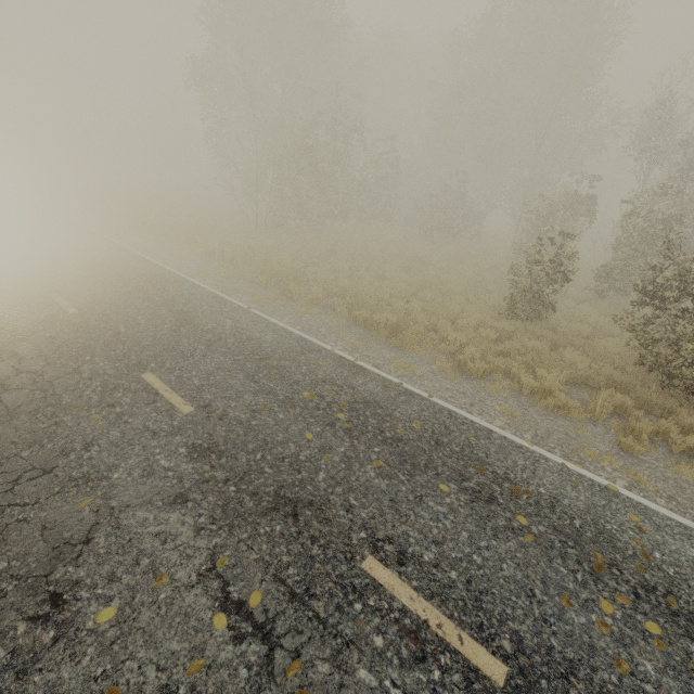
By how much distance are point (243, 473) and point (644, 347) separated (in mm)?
9380

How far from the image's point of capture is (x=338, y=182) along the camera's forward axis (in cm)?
2170

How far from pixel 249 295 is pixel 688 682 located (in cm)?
1127

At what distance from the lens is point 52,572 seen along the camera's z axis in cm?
336

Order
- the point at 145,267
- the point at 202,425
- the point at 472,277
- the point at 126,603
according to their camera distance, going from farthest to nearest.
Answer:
the point at 472,277
the point at 145,267
the point at 202,425
the point at 126,603

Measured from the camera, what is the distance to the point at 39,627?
2.99 m

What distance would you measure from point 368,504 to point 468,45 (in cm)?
3196

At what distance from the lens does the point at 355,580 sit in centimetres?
357

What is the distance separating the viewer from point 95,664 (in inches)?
111

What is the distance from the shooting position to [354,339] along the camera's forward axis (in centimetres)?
924

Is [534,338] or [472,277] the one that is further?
[472,277]

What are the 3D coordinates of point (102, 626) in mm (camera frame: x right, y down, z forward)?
(-2136, 2439, 3031)

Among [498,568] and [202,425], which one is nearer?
[498,568]

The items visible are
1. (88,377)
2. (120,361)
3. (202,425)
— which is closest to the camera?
(202,425)

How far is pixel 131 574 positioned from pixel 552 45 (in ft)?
105

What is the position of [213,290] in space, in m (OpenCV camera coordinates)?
(-4.19, -1.78, 10.86)

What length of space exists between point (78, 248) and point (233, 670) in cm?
1472

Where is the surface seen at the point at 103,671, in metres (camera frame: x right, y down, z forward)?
(-1.95, 2.60, 2.78)

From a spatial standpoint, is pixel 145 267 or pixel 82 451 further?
pixel 145 267

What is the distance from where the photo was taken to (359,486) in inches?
183

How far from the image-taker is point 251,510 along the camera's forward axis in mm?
4141

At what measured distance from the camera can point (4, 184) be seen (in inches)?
960
